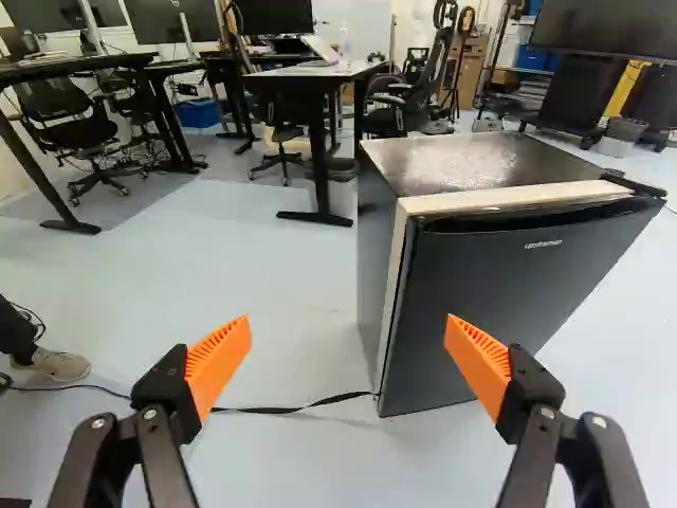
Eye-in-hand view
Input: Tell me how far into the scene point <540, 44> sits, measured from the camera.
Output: about 3.16m
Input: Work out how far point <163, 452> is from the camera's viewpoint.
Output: about 0.09m
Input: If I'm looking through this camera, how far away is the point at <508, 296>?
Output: about 0.51m
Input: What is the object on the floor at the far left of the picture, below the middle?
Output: It is a shoe worn on a person's foot.
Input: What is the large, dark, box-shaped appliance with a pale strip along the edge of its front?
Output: A small refrigerator.
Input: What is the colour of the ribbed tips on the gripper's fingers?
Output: The ribbed tips are orange.
